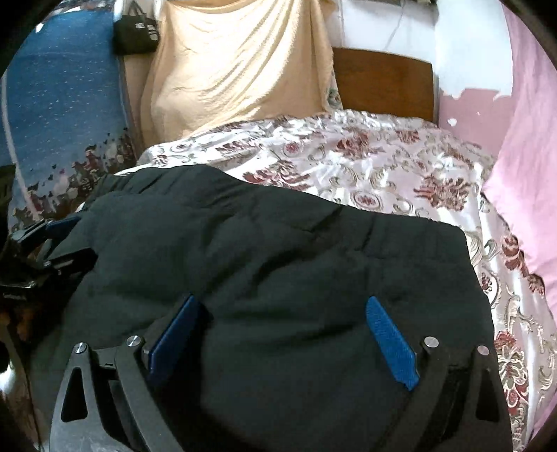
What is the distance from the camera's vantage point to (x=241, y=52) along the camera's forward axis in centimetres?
94.6

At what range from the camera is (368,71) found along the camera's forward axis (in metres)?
1.06

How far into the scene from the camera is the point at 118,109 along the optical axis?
0.88m

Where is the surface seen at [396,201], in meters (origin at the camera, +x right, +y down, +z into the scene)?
(0.217, -0.046, 0.356)

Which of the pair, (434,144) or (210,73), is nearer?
(434,144)

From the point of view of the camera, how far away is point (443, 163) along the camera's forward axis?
1.592ft

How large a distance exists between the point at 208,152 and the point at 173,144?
15.0 cm

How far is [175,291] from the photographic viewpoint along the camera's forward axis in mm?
107

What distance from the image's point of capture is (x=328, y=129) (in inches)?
34.57

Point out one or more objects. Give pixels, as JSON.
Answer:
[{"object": "blue patterned cloth", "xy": [61, 103]}, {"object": "black bag", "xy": [135, 32]}]

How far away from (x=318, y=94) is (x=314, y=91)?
0.04 metres

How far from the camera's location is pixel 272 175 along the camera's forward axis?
1.491 feet

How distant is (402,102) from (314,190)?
1.28 metres

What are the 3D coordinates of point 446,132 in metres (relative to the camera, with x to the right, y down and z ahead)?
(0.889, -0.511, 0.809)

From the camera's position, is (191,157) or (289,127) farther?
(289,127)

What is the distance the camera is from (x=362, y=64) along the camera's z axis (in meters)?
1.05

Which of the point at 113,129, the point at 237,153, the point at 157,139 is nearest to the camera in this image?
the point at 237,153

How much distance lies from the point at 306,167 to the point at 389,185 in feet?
0.63
